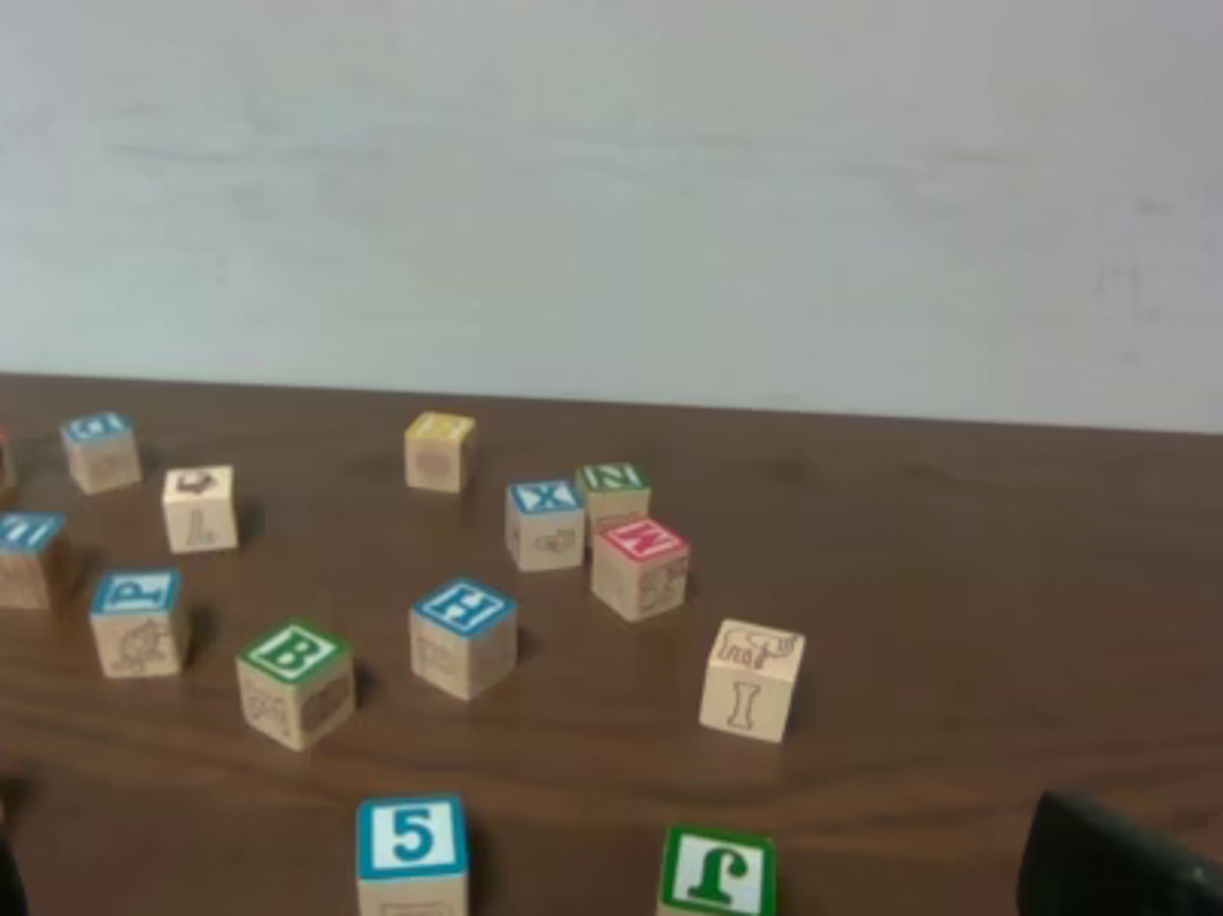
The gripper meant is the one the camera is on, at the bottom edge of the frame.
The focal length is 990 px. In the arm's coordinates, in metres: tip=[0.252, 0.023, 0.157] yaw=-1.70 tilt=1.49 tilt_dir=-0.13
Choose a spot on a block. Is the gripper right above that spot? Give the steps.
Block: pixel (409, 832)
Spot straight below the gripper: below the picture
Gap right in the picture ≈ -0.026 m
Gap up in the picture ≈ 0.138 m
Picture right, in the arm's axes = (cos(yaw), sin(yaw)) = (cos(-1.70), sin(-1.70)) = (-0.129, -0.992)
Picture up, in the arm's axes = (-sin(yaw), cos(yaw)) = (0.992, -0.129)
Move = gap right × picture right + gap up × picture up = -0.026 × (-0.129, -0.992) + 0.138 × (0.992, -0.129) = (0.140, 0.008) m
Goal = tip + move = (0.252, 0.023) + (0.140, 0.008) = (0.392, 0.031) m
Distance to move = √(0.140² + 0.008²) = 0.140 m
Lined up (within 0.02 m)? 0.140 ≥ 0.02, so no
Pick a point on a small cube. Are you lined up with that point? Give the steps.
Small cube: pixel (296, 667)
Spot straight below the gripper: below the picture
Gap right in the picture ≈ -0.071 m
Gap up in the picture ≈ 0.210 m
Picture right, in the arm's axes = (cos(yaw), sin(yaw)) = (cos(-1.70), sin(-1.70)) = (-0.129, -0.992)
Picture up, in the arm's axes = (-sin(yaw), cos(yaw)) = (0.992, -0.129)
Move = gap right × picture right + gap up × picture up = -0.071 × (-0.129, -0.992) + 0.210 × (0.992, -0.129) = (0.217, 0.043) m
Goal = tip + move = (0.252, 0.023) + (0.217, 0.043) = (0.469, 0.066) m
Distance to move = √(0.217² + 0.043²) = 0.221 m
Lined up (within 0.02 m)? 0.221 ≥ 0.02, so no
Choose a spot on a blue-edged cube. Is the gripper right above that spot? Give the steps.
Blue-edged cube: pixel (138, 622)
Spot straight below the gripper: below the picture
Gap right in the picture ≈ -0.135 m
Gap up in the picture ≈ 0.241 m
Picture right, in the arm's axes = (cos(yaw), sin(yaw)) = (cos(-1.70), sin(-1.70)) = (-0.129, -0.992)
Picture up, in the arm's axes = (-sin(yaw), cos(yaw)) = (0.992, -0.129)
Move = gap right × picture right + gap up × picture up = -0.135 × (-0.129, -0.992) + 0.241 × (0.992, -0.129) = (0.256, 0.103) m
Goal = tip + move = (0.252, 0.023) + (0.256, 0.103) = (0.508, 0.126) m
Distance to move = √(0.256² + 0.103²) = 0.276 m
Lined up (within 0.02 m)? 0.276 ≥ 0.02, so no
